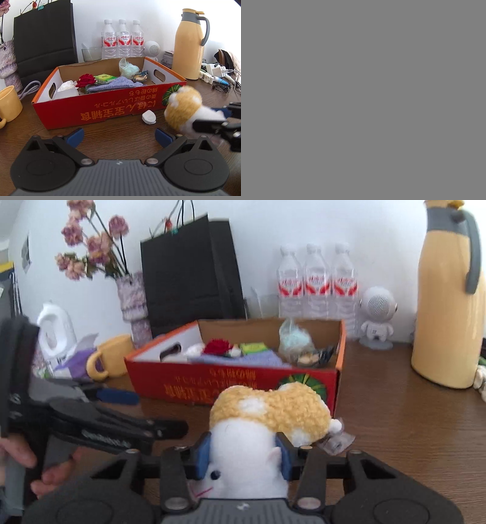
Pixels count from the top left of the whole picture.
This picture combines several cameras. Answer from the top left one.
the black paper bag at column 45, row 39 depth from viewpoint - 29 centimeters
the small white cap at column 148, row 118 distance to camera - 22 centimeters
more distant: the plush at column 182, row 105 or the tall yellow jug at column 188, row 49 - the tall yellow jug
